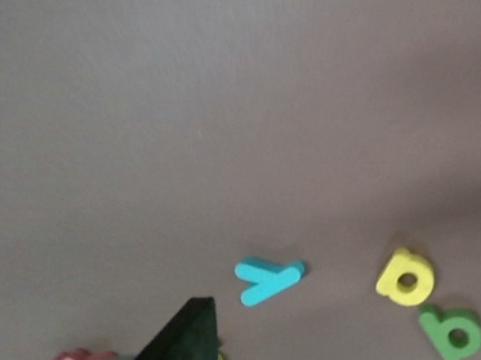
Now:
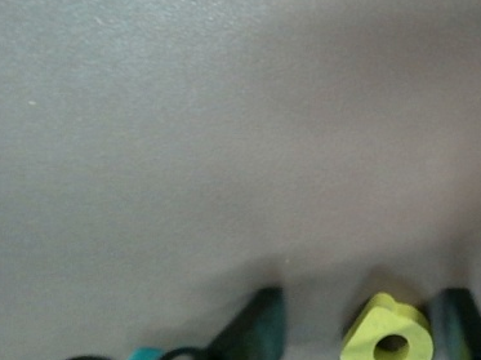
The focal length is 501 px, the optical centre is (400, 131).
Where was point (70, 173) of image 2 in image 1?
[218, 174]
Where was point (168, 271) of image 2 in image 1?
[272, 233]
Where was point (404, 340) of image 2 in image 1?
[414, 276]
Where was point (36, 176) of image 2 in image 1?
[199, 175]
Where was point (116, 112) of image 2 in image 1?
[246, 139]
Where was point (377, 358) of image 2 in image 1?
[398, 287]
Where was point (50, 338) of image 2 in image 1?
[201, 274]
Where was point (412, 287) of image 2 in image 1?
[419, 244]
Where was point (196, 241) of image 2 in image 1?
[289, 215]
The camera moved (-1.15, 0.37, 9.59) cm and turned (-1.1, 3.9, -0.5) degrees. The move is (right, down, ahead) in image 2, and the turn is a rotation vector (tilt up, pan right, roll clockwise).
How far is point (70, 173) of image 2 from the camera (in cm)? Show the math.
Same point in image 1: (218, 174)
Lens distortion: small
With the camera's turn undone = (218, 174) rotated by (1.1, -3.9, 0.5) degrees = (178, 164)
Shift in x = 178 - 70 = 108 px
Pixels from centre = 178 - 400 = -222 px
Depth = (focal length × move right - pixels from centre × move ahead) / shift = (501 × (-1.15) - (-222) × 9.59) / 108 = (-576.15 - (-2128.98)) / 108 = 1552.83 / 108 = 14.4 cm
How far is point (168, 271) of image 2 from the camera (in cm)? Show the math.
Same point in image 1: (272, 233)
Lens distortion: small
With the camera's turn undone = (272, 233) rotated by (1.1, -3.9, 0.5) degrees = (235, 224)
Shift in x = 235 - 168 = 67 px
Pixels from centre = 235 - 400 = -165 px
Depth = (focal length × move right - pixels from centre × move ahead) / shift = (501 × (-1.15) - (-165) × 9.59) / 67 = (-576.15 - (-1582.35)) / 67 = 1006.2 / 67 = 15.0 cm
